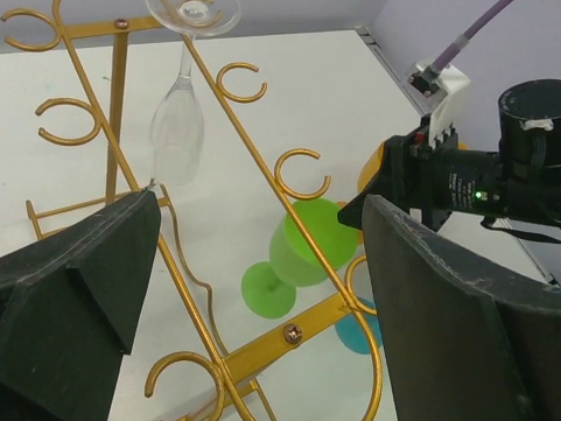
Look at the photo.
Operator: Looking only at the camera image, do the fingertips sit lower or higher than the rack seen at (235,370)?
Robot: Higher.
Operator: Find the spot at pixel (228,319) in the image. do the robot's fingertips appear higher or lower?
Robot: Higher.
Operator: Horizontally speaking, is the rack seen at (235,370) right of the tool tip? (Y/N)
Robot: N.
